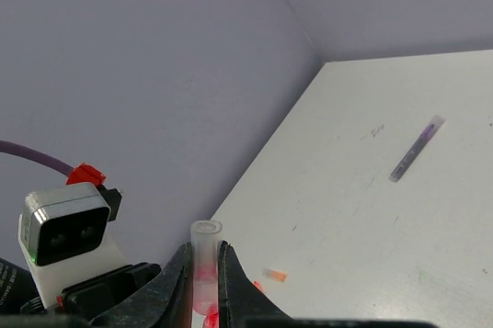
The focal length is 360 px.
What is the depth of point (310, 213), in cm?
61.1
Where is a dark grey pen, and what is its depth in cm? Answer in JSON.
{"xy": [436, 123], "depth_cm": 54.2}
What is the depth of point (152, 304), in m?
0.086
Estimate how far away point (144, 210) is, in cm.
73.6
